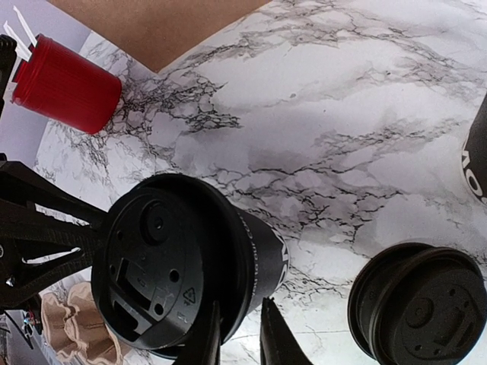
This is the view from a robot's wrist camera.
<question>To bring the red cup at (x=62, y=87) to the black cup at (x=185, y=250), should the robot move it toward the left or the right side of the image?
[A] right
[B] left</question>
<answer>A</answer>
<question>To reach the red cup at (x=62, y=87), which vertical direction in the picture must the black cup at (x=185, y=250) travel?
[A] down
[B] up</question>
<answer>B</answer>
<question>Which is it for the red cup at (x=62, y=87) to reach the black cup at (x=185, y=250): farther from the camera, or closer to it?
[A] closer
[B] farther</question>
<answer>A</answer>
